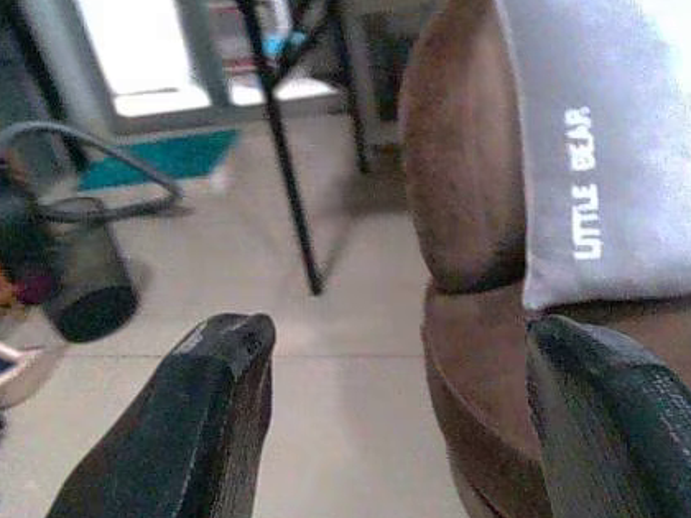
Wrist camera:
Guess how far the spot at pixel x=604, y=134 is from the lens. 64.1 cm.
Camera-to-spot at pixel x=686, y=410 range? 6.9 cm.
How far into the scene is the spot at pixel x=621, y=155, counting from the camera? 63.5 cm.
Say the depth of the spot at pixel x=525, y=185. 69.3 cm.
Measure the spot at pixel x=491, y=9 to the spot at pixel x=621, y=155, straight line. 23.6 cm.
